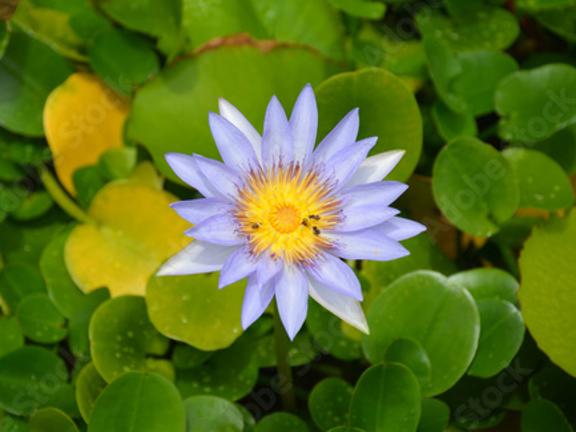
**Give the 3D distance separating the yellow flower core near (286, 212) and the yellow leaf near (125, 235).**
142mm.

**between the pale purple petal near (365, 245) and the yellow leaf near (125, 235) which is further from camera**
The yellow leaf.

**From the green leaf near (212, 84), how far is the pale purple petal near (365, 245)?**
161mm.

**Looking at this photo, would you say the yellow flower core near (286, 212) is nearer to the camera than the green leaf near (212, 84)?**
Yes.

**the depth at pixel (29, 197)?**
567mm.

